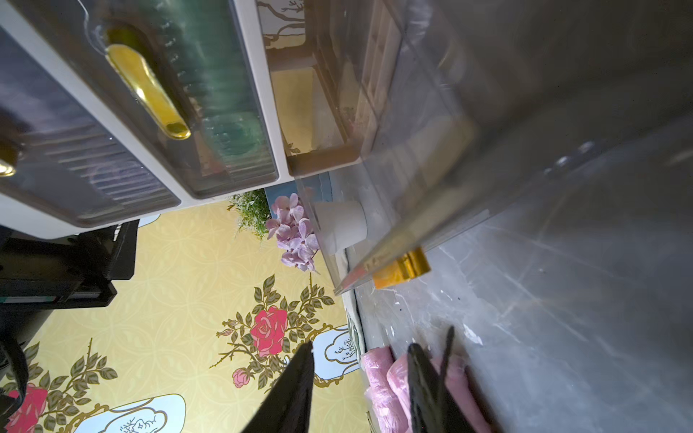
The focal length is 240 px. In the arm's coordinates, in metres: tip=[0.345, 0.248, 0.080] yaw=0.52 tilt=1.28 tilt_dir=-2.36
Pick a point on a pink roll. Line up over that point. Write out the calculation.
Pink roll: pixel (376, 361)
Going straight down, the gripper lands at: (510, 304)
Error right in the picture ≈ -0.070 m
Error up in the picture ≈ -0.223 m
Picture right, in the arm's axes = (cos(yaw), sin(yaw)) = (cos(0.52), sin(0.52)) = (0.868, 0.497)
Picture up, in the arm's axes = (-sin(yaw), cos(yaw)) = (-0.497, 0.868)
Move = error right * picture right + error up * picture up = -0.070 * (0.868, 0.497) + (-0.223) * (-0.497, 0.868) = (0.050, -0.228) m
Target = tip + move = (0.345, 0.248) + (0.050, -0.228) = (0.395, 0.020) m
Distance to move = sqrt(0.050^2 + (-0.228)^2) = 0.233 m
Lined up before the move (within 0.02 m)? 0.233 >= 0.02, so no
